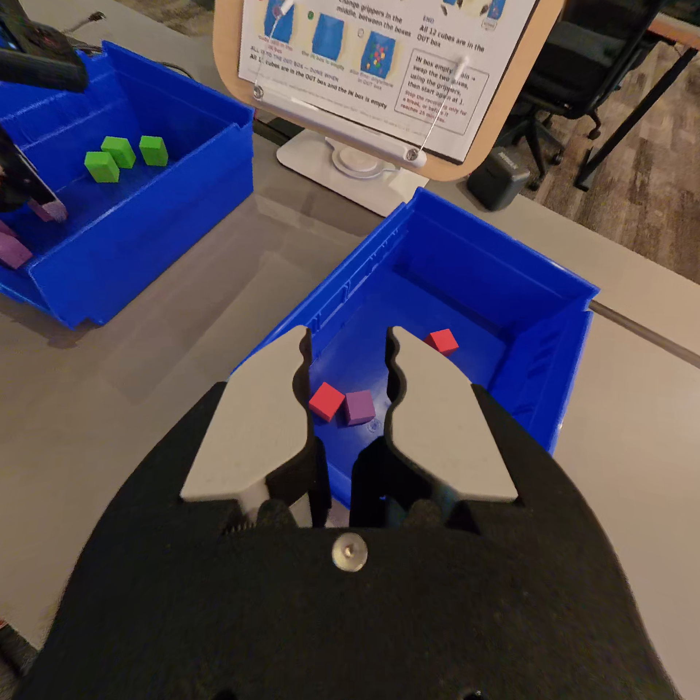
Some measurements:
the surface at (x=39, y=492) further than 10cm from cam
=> Yes.
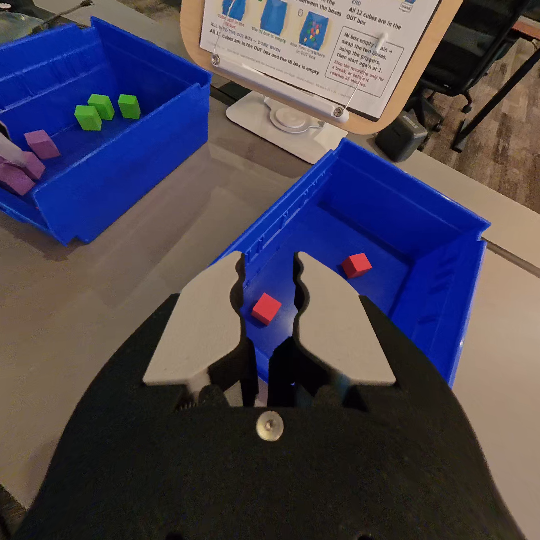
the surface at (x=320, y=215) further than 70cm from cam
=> No.
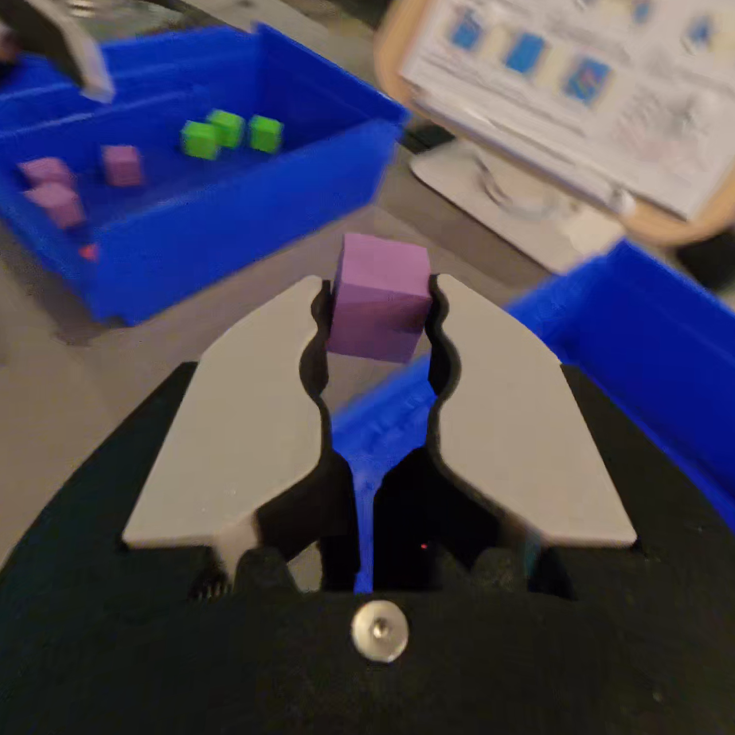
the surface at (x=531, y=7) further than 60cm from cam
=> No.
